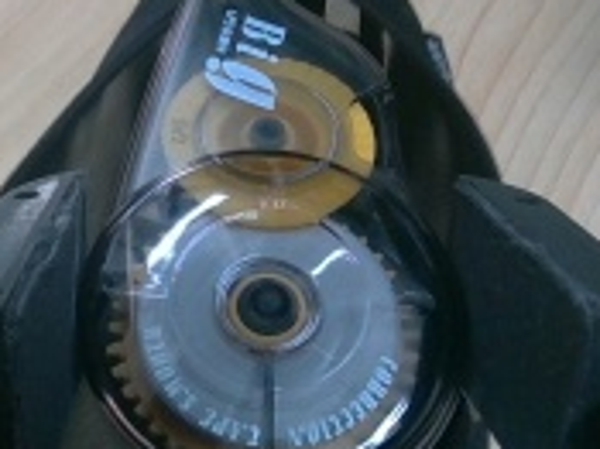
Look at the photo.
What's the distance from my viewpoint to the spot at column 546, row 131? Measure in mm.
243 millimetres
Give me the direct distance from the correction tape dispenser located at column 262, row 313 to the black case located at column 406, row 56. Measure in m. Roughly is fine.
0.09 metres
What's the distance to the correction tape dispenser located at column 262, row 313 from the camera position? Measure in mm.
88 millimetres
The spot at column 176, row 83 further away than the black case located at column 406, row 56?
No
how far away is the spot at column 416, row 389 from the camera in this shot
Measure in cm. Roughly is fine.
9 centimetres
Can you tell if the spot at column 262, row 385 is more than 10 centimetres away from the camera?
No
